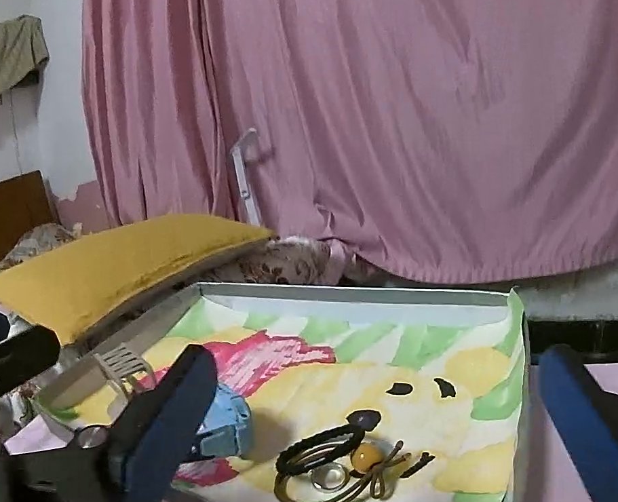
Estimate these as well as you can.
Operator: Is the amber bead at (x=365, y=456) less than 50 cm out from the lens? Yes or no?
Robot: Yes
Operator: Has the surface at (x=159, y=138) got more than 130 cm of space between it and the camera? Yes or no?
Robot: Yes
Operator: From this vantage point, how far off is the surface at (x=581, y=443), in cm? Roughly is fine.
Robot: 7 cm
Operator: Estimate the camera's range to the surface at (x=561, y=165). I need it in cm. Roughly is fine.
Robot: 105 cm
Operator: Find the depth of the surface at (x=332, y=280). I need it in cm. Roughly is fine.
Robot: 125 cm
